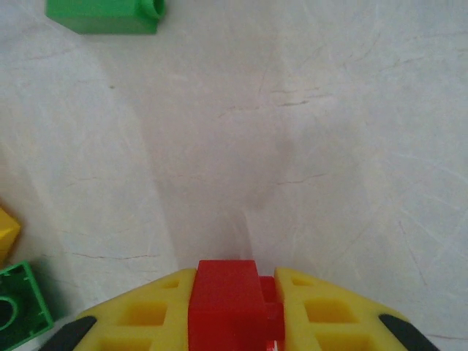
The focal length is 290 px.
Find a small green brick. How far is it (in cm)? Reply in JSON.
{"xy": [106, 14], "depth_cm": 9.9}
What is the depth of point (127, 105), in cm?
11.6
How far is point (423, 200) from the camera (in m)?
0.090
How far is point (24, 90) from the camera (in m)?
0.130
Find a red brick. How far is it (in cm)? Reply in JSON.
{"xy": [223, 303], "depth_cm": 7.1}
